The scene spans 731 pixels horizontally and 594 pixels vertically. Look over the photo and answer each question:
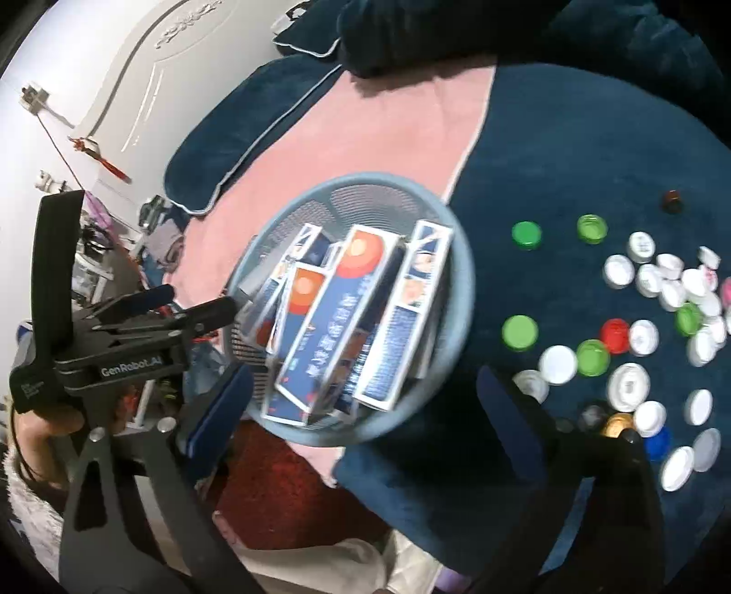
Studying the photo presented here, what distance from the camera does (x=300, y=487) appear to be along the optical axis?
723 mm

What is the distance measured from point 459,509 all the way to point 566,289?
8.31 inches

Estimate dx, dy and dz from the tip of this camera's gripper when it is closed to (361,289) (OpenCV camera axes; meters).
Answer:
(-0.003, -0.039, 0.043)

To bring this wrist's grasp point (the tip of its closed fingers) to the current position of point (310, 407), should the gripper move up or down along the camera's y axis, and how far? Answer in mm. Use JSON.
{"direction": "down", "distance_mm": 32}

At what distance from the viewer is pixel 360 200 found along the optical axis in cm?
28.4

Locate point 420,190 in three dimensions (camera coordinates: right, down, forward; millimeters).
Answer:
(47, -86, 222)

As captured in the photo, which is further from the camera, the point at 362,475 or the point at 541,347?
the point at 362,475

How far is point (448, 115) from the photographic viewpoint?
36.0cm

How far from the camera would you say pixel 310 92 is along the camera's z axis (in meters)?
0.58

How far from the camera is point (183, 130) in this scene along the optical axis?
64.0cm

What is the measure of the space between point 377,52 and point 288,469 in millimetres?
1118

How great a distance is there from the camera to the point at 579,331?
18.4cm

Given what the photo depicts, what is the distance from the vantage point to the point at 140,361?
99 millimetres

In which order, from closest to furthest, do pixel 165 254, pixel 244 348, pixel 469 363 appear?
pixel 469 363, pixel 244 348, pixel 165 254

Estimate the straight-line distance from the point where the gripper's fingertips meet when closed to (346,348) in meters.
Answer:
0.04

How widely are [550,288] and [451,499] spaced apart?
0.663 feet

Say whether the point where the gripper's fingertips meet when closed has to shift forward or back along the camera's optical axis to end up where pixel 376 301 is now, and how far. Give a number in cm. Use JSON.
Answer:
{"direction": "forward", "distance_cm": 4.6}

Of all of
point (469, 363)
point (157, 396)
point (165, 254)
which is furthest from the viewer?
point (157, 396)

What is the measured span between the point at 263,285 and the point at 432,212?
160mm

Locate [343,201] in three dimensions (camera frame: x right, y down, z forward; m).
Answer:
(-0.022, -0.100, 0.294)

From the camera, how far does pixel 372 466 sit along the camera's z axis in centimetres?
22.8

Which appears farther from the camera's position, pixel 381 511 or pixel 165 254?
pixel 165 254

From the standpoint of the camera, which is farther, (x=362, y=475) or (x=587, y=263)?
(x=362, y=475)

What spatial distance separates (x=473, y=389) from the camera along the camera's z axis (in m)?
0.21

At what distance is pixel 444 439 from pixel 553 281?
6.61 inches

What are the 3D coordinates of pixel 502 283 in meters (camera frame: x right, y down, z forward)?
(0.127, -0.009, 0.236)

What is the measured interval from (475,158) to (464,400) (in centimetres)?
28.3
